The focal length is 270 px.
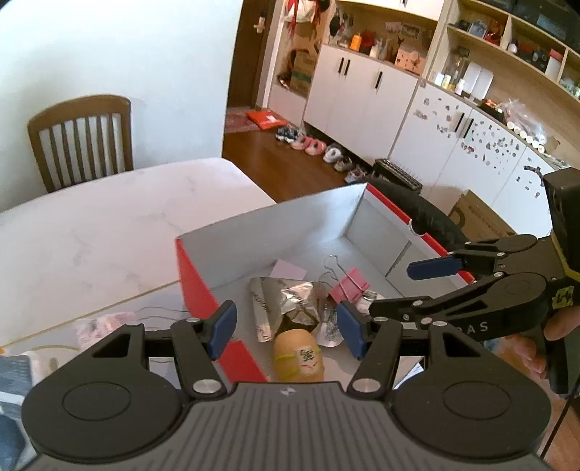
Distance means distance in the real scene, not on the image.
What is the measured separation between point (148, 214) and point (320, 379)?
13.73 inches

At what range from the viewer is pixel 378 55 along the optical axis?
5.915 feet

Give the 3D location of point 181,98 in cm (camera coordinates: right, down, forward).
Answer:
(-45.2, -61.2, 97.9)

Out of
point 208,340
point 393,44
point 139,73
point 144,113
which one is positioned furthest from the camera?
point 393,44

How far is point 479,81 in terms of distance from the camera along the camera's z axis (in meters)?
1.270

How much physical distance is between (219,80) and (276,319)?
112.7 cm

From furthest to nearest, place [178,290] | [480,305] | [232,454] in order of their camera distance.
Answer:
[178,290]
[480,305]
[232,454]

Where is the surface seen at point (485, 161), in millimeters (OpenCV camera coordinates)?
(1190, -484, 1264)

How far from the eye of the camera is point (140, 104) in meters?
0.885

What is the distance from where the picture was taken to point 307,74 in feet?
7.196

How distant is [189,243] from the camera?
0.816 feet

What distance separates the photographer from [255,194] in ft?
1.595

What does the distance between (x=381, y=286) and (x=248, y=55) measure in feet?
9.500

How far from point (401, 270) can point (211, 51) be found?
1.098m

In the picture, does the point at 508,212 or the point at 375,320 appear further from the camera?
the point at 508,212

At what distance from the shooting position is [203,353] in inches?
2.96

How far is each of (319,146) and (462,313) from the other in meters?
2.361

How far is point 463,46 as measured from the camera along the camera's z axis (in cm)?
123.2

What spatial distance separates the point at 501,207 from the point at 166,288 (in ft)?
5.727

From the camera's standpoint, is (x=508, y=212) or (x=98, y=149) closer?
(x=98, y=149)

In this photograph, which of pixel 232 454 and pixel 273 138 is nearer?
pixel 232 454

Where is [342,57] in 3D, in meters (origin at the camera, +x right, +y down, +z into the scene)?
(0.448, -1.513, 1.834)

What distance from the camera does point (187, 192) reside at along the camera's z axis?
1.481 feet
